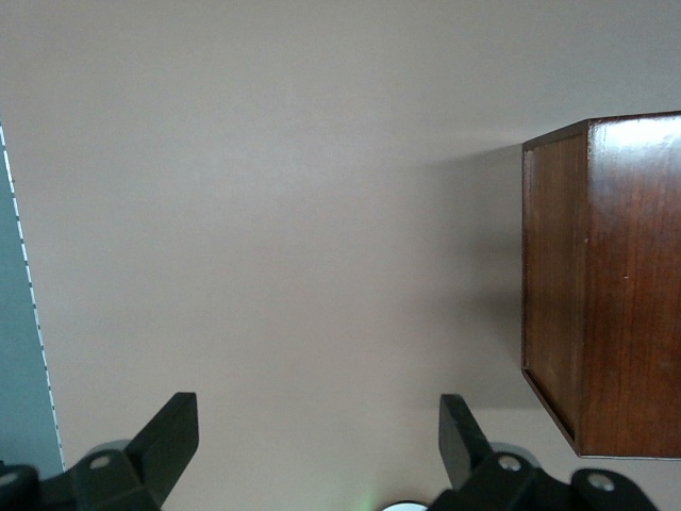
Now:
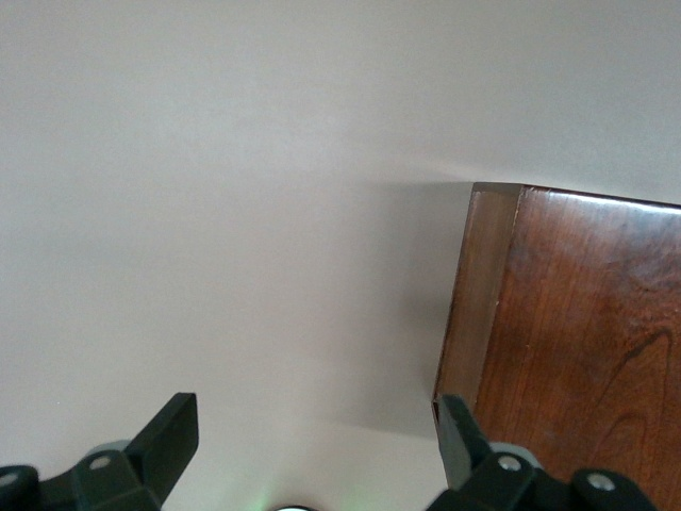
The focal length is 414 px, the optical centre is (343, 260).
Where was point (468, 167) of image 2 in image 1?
[514, 130]
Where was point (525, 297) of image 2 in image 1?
[613, 229]
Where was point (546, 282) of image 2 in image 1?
[632, 210]
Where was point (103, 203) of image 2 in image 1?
[171, 237]
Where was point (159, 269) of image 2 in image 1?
[232, 289]
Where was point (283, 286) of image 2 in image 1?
[353, 282]
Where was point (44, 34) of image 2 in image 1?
[97, 94]
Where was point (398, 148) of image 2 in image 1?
[441, 126]
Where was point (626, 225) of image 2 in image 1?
out of view
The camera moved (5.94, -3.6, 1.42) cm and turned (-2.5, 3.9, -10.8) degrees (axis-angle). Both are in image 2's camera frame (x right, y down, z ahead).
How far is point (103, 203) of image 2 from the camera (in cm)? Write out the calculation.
Same point in image 1: (171, 237)
Lens distortion: small
Corrected for the turn = (171, 237) rotated by (2.5, -3.9, 10.8) degrees = (146, 182)
Parallax in x = 146 - 103 = 43 px
Pixels from centre = 146 - 343 = -197 px
Depth = (focal length × move right - pixels from centre × move ahead) / parallax = (414 × 5.94 - (-197) × 1.42) / 43 = (2459.16 - (-279.74)) / 43 = 2738.9 / 43 = 63.7 cm
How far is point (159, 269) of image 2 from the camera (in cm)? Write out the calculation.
Same point in image 1: (232, 289)
Lens distortion: small
Corrected for the turn = (232, 289) rotated by (2.5, -3.9, 10.8) degrees = (200, 247)
Parallax in x = 200 - 159 = 41 px
Pixels from centre = 200 - 343 = -143 px
Depth = (focal length × move right - pixels from centre × move ahead) / parallax = (414 × 5.94 - (-143) × 1.42) / 41 = (2459.16 - (-203.06)) / 41 = 2662.22 / 41 = 64.9 cm
